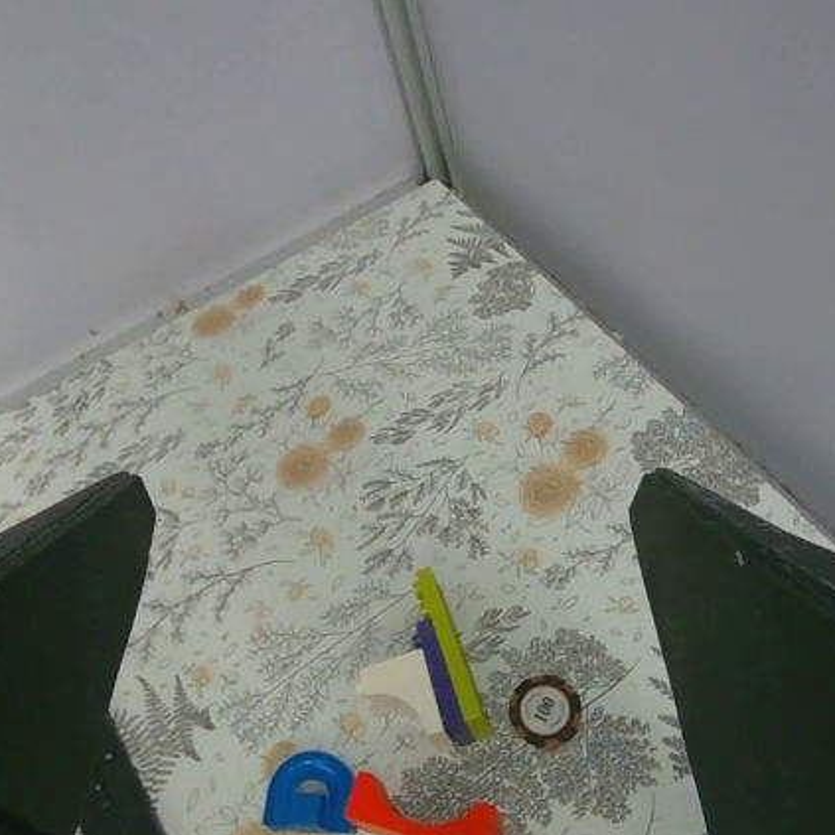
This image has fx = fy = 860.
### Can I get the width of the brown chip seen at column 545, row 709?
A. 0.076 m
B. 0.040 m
B

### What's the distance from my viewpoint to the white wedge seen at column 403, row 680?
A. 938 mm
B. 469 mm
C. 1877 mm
B

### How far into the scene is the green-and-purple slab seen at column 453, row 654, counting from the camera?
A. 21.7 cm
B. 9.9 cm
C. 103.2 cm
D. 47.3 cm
D

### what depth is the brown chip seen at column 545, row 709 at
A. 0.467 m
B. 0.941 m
A

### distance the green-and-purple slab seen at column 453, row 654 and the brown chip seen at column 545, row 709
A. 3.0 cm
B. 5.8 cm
B

